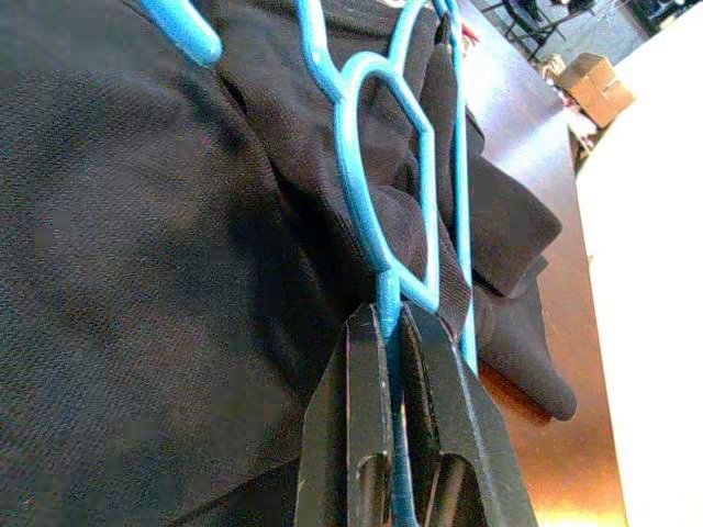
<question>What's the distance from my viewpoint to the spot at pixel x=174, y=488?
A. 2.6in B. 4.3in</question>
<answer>B</answer>
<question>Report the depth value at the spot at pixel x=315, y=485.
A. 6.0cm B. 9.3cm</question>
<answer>A</answer>
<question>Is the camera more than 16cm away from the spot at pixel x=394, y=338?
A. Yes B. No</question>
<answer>B</answer>
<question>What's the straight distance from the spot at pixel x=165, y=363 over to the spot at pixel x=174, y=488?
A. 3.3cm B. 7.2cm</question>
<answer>A</answer>
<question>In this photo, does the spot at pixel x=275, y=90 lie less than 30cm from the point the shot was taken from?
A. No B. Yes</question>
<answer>B</answer>
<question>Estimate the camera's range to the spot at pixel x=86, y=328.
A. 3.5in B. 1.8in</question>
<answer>A</answer>
